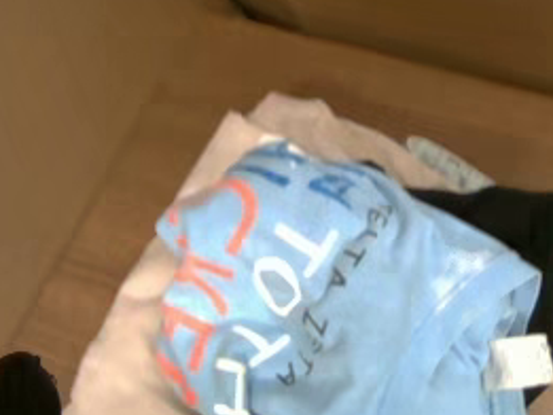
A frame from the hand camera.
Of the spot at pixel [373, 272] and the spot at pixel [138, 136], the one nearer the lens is the spot at pixel [373, 272].
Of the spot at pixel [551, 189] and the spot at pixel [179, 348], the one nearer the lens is the spot at pixel [179, 348].
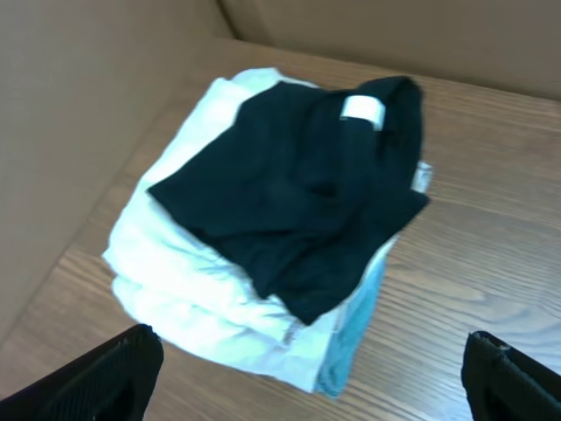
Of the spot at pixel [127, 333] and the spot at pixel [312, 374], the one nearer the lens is the spot at pixel [127, 333].
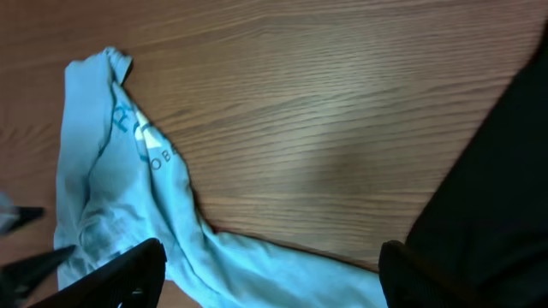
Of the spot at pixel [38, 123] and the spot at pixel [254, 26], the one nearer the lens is the spot at pixel [254, 26].
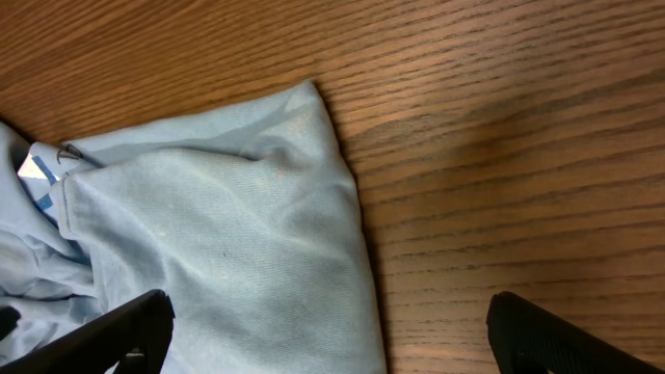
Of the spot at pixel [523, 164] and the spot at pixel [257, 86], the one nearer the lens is the spot at pixel [523, 164].
